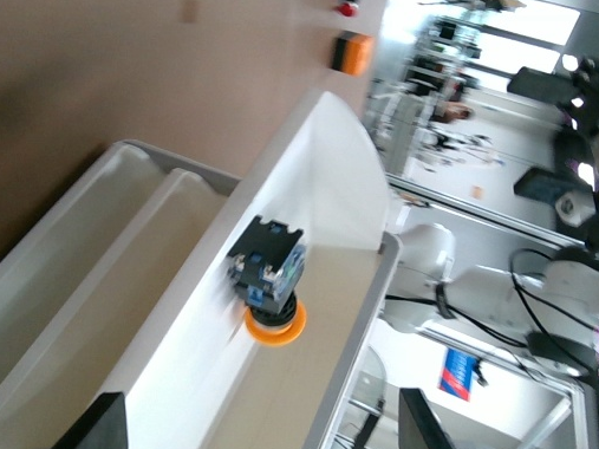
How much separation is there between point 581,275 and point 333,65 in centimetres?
63.4

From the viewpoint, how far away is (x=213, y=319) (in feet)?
0.785

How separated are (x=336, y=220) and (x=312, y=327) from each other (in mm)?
85

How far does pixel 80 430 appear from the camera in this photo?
0.122 metres

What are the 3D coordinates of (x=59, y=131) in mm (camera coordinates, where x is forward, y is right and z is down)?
(373, -198, -76)

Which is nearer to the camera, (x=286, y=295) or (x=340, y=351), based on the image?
(x=286, y=295)

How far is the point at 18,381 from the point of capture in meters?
0.307

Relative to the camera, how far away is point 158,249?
408mm

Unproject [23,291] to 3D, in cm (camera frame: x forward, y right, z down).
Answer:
(36.5, -22.4, 5.4)

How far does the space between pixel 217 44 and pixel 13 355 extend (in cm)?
39.8

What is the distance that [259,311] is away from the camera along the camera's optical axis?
0.871ft

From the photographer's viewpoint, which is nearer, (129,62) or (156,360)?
(156,360)

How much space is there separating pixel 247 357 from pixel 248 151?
47.8cm

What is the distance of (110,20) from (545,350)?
75.0 centimetres

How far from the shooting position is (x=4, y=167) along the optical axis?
334 mm

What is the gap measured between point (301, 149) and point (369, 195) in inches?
2.90

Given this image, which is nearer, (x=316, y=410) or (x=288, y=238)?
(x=288, y=238)

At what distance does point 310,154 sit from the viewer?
0.302 metres

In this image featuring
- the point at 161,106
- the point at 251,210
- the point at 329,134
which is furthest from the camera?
the point at 161,106

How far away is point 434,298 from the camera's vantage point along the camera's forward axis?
90.7cm

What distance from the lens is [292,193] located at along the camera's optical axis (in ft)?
0.972

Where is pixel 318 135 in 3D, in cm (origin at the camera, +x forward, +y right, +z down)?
(29.3, 1.2, -5.7)

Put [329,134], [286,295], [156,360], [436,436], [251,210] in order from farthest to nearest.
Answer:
[329,134], [286,295], [251,210], [156,360], [436,436]
